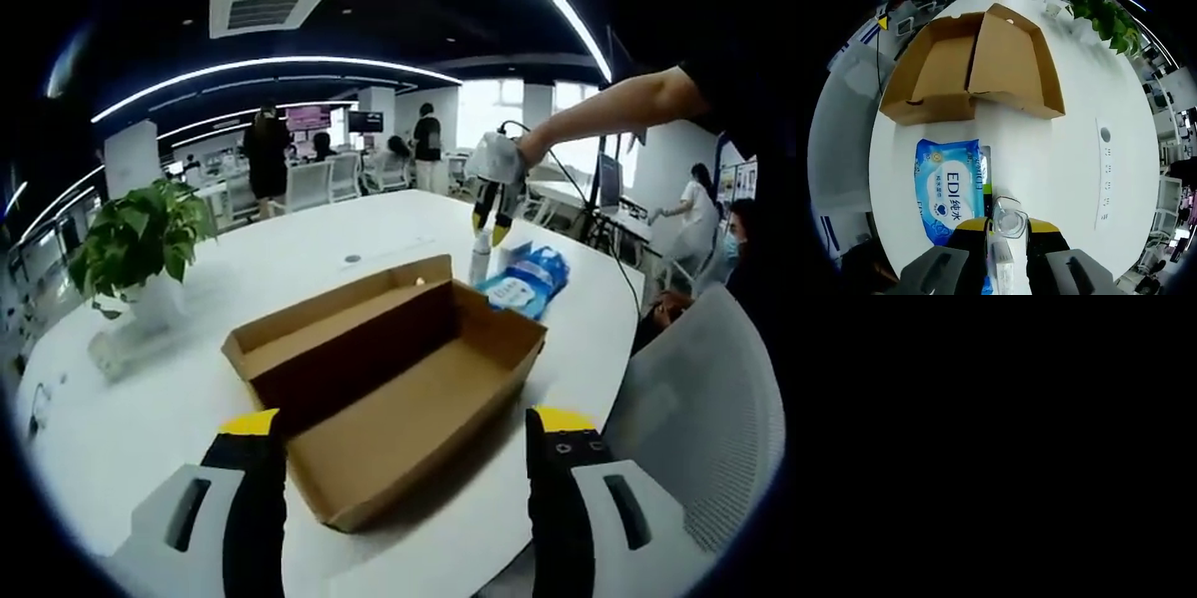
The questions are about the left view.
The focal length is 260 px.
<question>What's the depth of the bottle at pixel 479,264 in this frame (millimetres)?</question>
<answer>Its depth is about 471 mm.</answer>
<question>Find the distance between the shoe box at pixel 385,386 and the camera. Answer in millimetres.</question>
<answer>Somewhere near 313 mm.</answer>
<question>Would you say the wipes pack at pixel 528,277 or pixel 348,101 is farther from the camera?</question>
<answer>Pixel 348,101, by depth.</answer>
